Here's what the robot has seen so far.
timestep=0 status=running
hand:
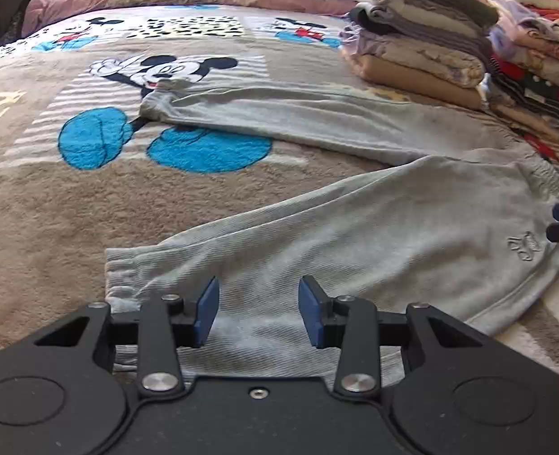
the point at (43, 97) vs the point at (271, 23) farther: point at (271, 23)
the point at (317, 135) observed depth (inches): 13
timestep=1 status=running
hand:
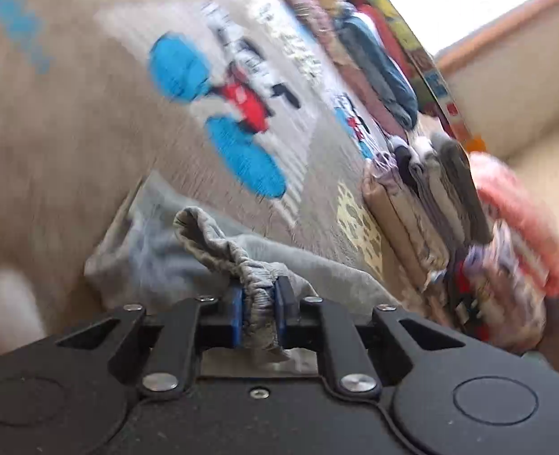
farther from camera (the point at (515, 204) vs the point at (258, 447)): point at (515, 204)
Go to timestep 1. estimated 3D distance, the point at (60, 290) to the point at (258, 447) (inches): 6
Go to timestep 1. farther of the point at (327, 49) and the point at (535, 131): point at (535, 131)
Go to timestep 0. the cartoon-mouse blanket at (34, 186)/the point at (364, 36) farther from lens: point at (364, 36)
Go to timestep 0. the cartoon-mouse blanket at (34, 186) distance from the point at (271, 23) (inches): 33
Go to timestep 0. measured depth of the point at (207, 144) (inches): 12
